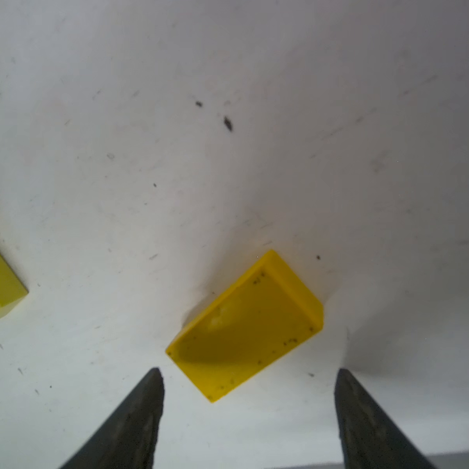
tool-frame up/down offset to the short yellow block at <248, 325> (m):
up: 0.020
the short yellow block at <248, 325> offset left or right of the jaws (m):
right: 0.001
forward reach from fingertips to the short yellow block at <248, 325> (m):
0.006
